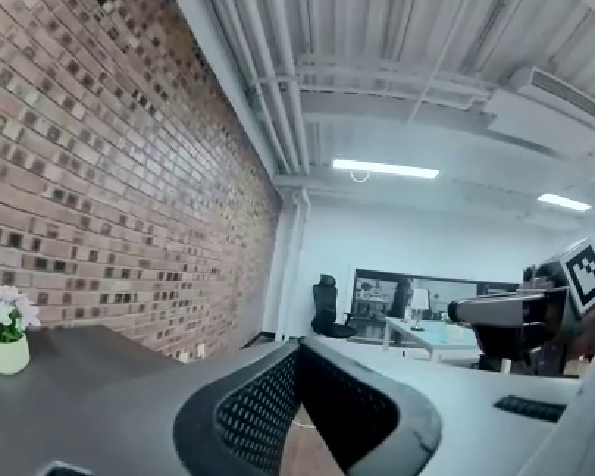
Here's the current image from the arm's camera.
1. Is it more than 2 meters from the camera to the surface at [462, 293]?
Yes
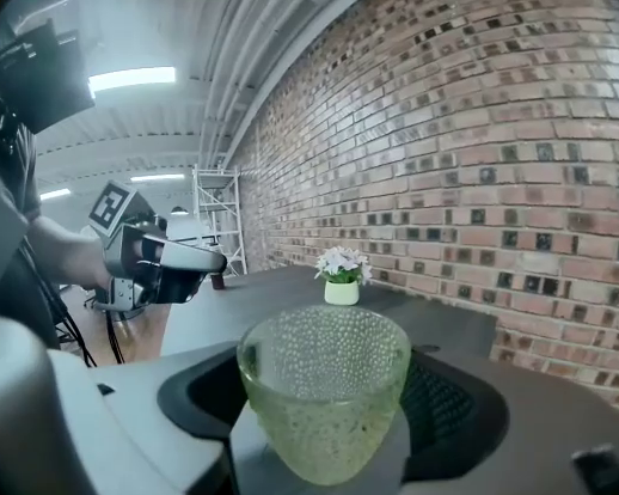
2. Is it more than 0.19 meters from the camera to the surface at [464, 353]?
Yes
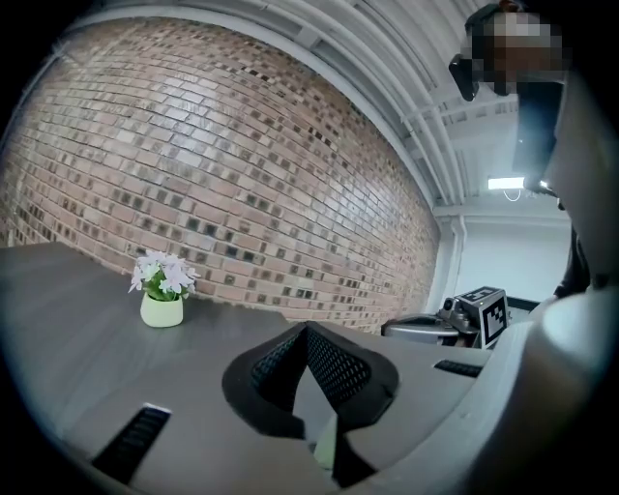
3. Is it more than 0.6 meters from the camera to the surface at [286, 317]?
Yes
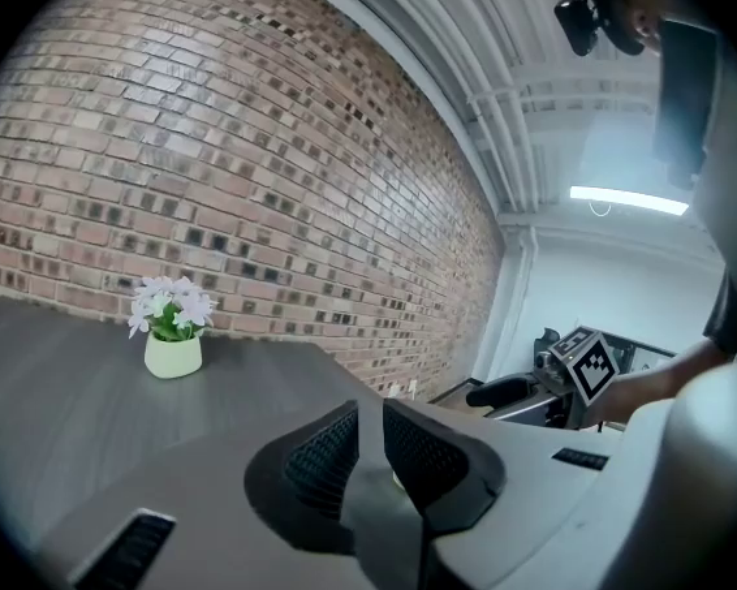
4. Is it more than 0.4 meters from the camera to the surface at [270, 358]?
Yes
